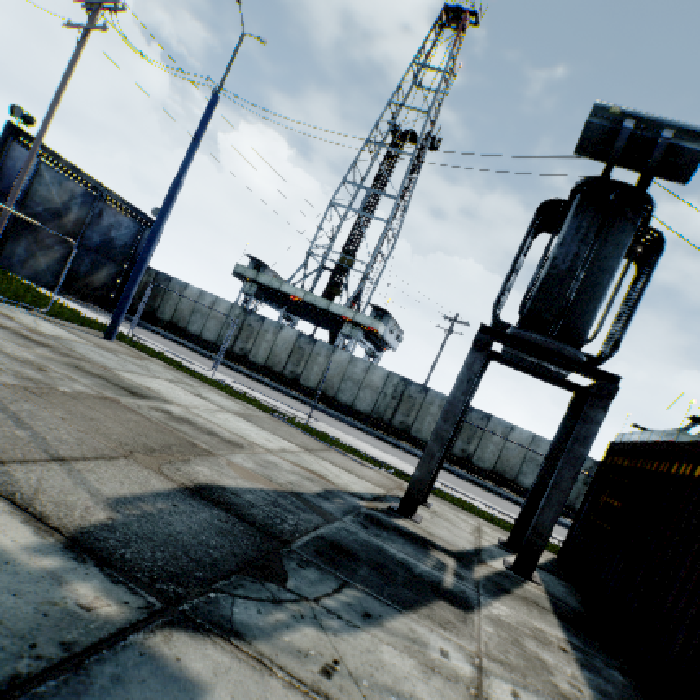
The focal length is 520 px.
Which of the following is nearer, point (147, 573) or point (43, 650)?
point (43, 650)

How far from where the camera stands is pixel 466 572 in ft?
22.9

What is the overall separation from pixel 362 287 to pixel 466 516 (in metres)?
34.0

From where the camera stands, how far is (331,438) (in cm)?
1483

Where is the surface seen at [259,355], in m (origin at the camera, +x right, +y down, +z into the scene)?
(-5.56, 0.54, 32.10)

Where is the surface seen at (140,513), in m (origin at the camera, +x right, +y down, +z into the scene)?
(-1.74, 1.38, 4.22)

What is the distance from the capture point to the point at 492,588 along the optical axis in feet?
22.1

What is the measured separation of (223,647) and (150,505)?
6.33 feet

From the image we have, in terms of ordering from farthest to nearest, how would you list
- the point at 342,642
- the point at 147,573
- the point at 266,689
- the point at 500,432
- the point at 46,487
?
the point at 500,432, the point at 46,487, the point at 342,642, the point at 147,573, the point at 266,689

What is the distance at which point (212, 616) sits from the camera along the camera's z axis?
3.15 meters

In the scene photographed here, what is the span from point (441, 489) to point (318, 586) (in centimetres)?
1164

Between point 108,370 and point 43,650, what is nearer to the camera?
point 43,650

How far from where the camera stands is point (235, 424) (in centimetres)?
1060

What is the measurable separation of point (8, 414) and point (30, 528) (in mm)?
2454

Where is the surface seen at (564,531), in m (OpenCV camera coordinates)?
(9.08, 7.80, 21.54)

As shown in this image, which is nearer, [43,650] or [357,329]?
[43,650]

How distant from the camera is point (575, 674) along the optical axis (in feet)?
16.1

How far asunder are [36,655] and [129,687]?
44cm

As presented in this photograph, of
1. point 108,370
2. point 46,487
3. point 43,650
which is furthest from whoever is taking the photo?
point 108,370

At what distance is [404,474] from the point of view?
14725 millimetres

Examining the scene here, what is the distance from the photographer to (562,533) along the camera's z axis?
67.4 ft

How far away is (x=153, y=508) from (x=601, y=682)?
4715mm

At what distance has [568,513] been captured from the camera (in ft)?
86.4
